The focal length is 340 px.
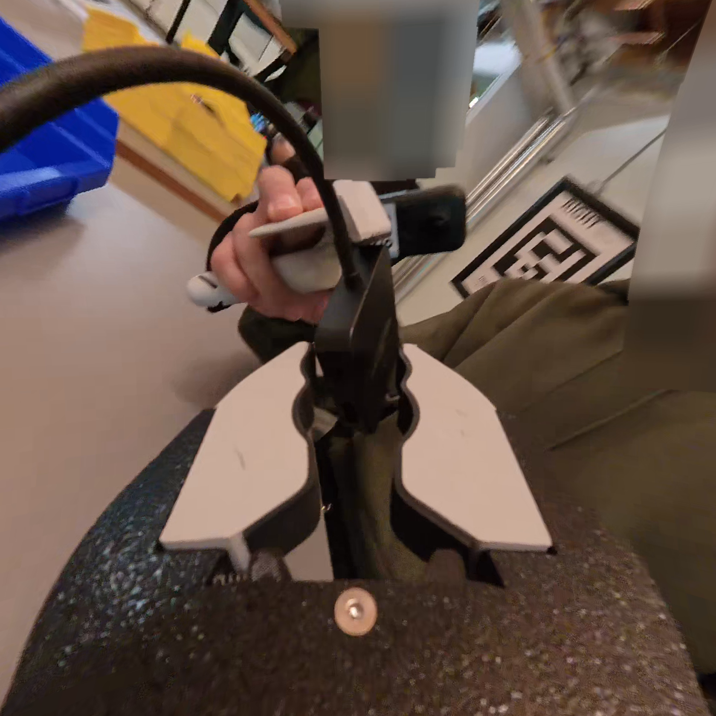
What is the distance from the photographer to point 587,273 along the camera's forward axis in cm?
66.1

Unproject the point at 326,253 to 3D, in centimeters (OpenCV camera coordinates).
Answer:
(-1.7, -5.8, 19.5)

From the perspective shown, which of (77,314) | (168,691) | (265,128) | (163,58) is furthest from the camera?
(265,128)

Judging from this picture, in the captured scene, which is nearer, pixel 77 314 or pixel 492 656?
pixel 492 656

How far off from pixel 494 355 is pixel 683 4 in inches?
142.47

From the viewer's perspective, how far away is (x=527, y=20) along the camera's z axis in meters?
2.88

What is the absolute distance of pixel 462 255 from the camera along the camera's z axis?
12.488 feet

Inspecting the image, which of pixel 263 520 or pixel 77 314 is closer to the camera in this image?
pixel 263 520

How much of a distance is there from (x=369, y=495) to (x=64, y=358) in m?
0.29

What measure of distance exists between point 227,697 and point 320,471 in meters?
0.38

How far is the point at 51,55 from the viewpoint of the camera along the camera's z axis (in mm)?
575

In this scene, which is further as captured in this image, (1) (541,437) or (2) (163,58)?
(1) (541,437)

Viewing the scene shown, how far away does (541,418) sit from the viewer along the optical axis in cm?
33.8

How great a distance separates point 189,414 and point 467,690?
1.007 feet

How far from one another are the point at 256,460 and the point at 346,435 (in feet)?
1.25

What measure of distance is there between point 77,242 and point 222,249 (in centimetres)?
24.5

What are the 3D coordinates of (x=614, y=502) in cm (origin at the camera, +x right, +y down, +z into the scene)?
(20.5, 11.5, 26.8)

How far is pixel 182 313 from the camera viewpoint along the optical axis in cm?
38.7

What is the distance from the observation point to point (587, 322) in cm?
38.1

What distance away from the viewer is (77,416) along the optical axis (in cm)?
23.6

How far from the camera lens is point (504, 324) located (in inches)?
17.12

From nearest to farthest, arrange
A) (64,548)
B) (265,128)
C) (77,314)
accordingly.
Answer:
(64,548) → (77,314) → (265,128)

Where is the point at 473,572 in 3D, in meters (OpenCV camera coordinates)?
(0.022, 0.041, 0.063)
